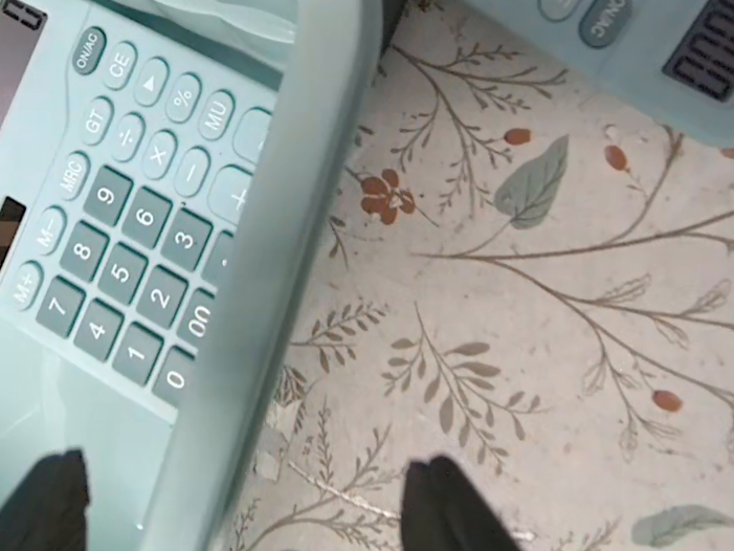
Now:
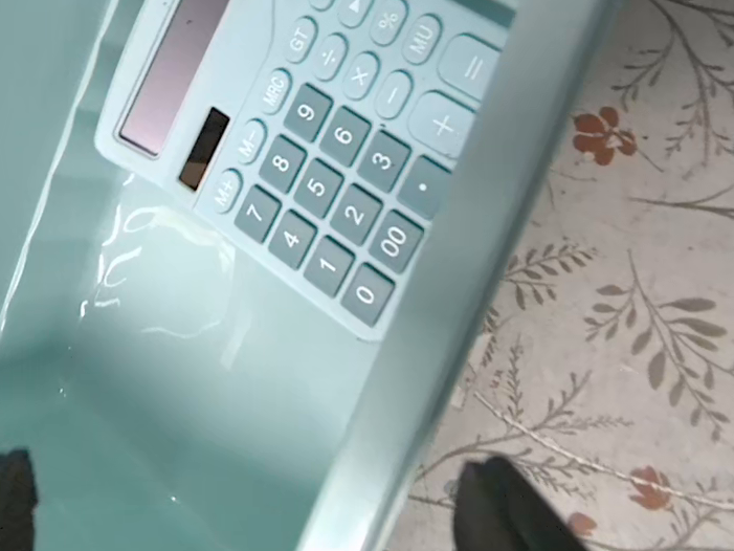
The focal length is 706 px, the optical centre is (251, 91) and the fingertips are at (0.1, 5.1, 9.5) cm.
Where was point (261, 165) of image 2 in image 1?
[62, 255]
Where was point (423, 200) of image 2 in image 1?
[225, 275]
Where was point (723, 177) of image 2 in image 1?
[487, 227]
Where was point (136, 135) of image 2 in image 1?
out of view
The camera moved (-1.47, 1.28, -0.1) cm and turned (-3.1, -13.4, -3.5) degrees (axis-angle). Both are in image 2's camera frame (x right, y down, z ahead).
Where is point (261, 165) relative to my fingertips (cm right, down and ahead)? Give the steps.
In image 1: (62, 255)
Lens distortion: small, but non-square pixels can throw off triangulation
Estimated depth ≈ 28.1 cm
Right of the camera = (x - centre x) × depth / focal length = (261 - 251) × 28.1 / 706 = 0.4 cm
Down from the camera = (y - centre y) × depth / focal length = (165 - 91) × 28.1 / 706 = 2.9 cm
From the fingertips = (right, down, depth) - fingertips = (0.4, 2.9, 28.1) - (0.1, 5.1, 9.5) = (0.3, -2.2, 18.6) cm
Would closing now pinch that exact spot? no
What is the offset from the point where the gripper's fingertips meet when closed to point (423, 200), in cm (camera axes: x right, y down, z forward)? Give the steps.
In image 1: (225, 275)
Lens distortion: small
Corrected for the turn = (225, 275) rotated by (3.1, 13.4, 3.5) degrees = (381, 241)
Disparity in x = 381 - 423 = -42 px
Pixels from centre = 381 - 251 = 130 px
Depth = (focal length × move right - pixels from centre × move ahead) / disparity = (706 × (-1.47) - 130 × (-0.1)) / (-42) = (-1037.82 - (-13)) / (-42) = -1024.82 / (-42) = 24.4 cm
Right of the camera ≈ 6.0 cm
Down from the camera ≈ 3.5 cm
From the fingertips = (right, down, depth) - fingertips = (6.0, 3.5, 24.4) - (0.1, 5.1, 9.5) = (5.9, -1.6, 14.9) cm
Would closing now pinch that exact spot? no
